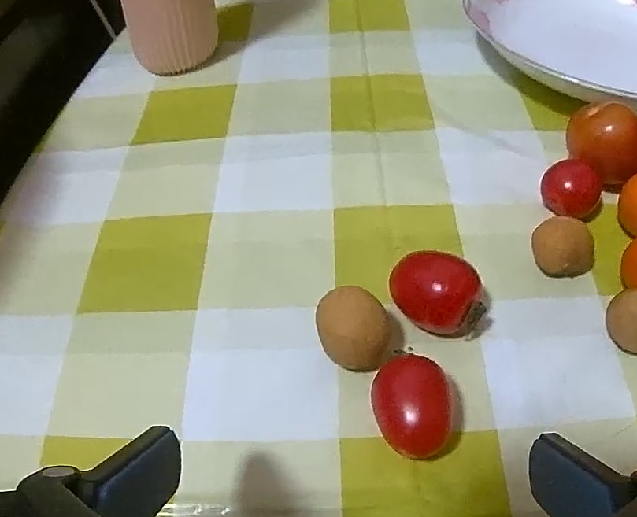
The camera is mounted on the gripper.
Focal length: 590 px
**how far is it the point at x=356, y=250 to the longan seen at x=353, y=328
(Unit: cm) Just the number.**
6.1

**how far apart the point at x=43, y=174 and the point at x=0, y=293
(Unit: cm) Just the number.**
8.5

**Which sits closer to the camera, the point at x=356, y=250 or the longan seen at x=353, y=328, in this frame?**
longan seen at x=353, y=328

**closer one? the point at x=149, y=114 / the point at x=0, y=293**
point at x=0, y=293

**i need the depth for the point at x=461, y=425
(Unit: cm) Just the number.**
19.9

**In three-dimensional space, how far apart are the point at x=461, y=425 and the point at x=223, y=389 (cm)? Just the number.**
8.9

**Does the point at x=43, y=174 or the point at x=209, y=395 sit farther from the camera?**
point at x=43, y=174

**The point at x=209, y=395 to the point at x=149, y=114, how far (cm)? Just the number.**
19.5

